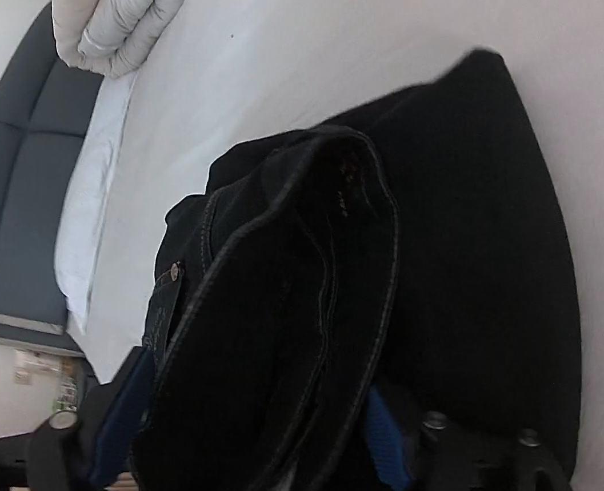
[INFO] the grey sofa located at (20, 216) camera depth (centimetres): 122.6
[INFO] Euclidean distance the grey sofa located at (20, 216) to the point at (310, 290) (centimetres): 171.9
[INFO] closer one (the point at (63, 427), the point at (310, 290)): point at (63, 427)
